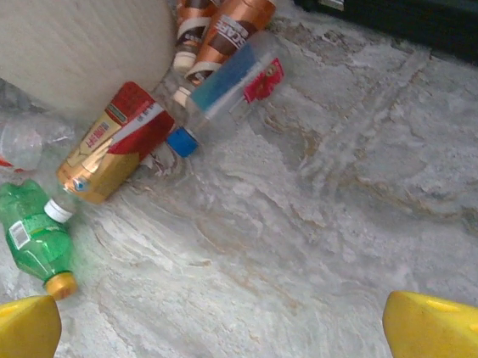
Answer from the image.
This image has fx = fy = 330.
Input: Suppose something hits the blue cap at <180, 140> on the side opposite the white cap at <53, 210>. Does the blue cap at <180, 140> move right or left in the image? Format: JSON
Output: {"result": "left"}
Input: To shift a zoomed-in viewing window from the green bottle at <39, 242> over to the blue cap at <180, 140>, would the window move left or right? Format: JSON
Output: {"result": "right"}
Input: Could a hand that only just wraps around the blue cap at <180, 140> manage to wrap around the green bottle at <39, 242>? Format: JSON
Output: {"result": "no"}
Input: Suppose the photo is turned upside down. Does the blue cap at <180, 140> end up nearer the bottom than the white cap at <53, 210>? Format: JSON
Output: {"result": "yes"}
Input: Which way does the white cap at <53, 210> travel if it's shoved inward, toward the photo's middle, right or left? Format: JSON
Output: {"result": "right"}
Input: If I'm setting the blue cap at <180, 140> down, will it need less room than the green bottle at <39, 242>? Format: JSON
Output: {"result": "yes"}
